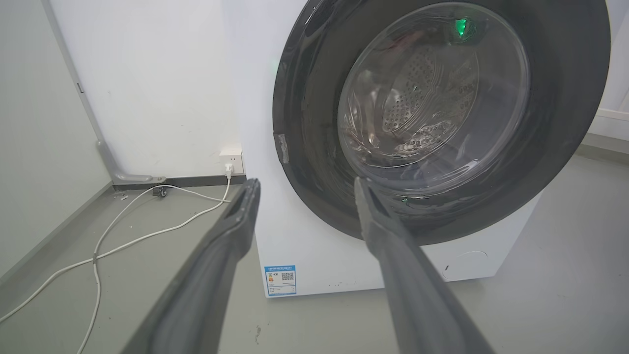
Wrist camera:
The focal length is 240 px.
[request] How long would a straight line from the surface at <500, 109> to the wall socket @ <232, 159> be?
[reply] Approx. 97.5 centimetres
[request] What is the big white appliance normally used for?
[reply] Washing clothes
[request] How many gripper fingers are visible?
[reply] There are two gripper fingers.
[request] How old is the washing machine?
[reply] Can't tell from the photo
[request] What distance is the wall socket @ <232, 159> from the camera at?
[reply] Approx. 109.3 centimetres
